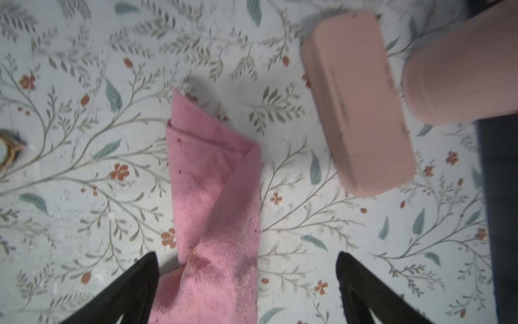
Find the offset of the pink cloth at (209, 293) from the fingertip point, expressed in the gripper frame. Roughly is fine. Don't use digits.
left three centimetres, down seven centimetres, forward two centimetres
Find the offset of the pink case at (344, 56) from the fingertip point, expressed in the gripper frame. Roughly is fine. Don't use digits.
right nine centimetres, up nine centimetres, forward thirteen centimetres
